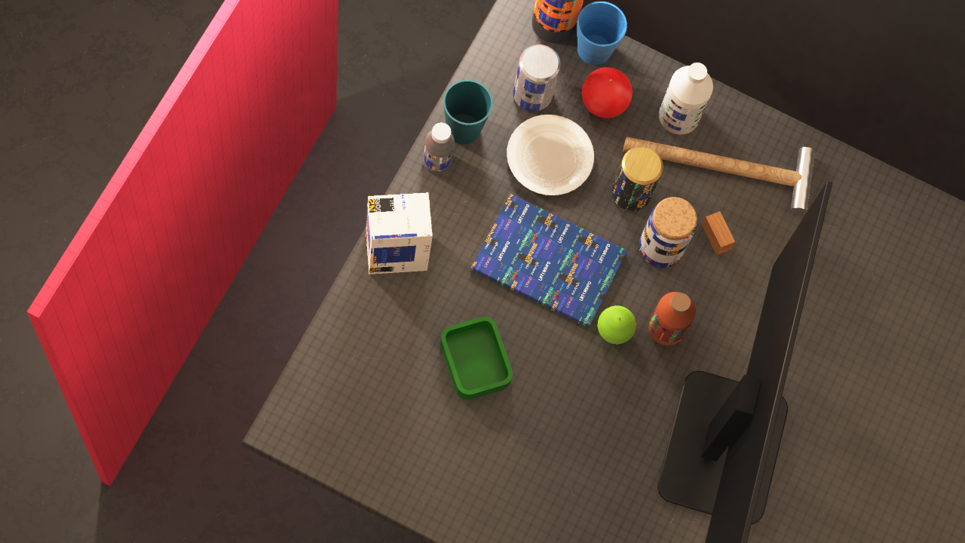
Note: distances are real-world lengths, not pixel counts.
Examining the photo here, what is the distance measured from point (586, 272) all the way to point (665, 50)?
0.798 meters

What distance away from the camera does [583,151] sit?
318.9cm

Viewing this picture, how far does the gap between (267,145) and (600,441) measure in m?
1.047

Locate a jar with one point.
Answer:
[668,232]

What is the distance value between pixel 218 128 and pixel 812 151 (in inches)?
39.52

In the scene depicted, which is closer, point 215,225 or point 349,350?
point 349,350

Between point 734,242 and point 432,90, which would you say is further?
point 432,90

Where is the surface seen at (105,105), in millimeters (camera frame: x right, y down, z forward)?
(-802, -353, 4129)

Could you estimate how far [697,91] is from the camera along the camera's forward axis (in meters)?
3.102

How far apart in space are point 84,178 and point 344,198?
546 millimetres

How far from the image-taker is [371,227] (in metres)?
2.960

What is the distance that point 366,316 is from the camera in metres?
3.075

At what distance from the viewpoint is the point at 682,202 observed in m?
3.037

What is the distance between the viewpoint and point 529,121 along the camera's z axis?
3.195 m

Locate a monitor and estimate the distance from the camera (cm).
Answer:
(742, 427), 284.0 cm

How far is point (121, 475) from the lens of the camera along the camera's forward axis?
12.668 feet

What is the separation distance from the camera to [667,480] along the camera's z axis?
3.012 m

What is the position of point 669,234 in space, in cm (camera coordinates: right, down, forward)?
(29.0, -5.8, 301.7)

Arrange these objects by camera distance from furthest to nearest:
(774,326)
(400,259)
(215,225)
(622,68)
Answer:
1. (215,225)
2. (622,68)
3. (400,259)
4. (774,326)
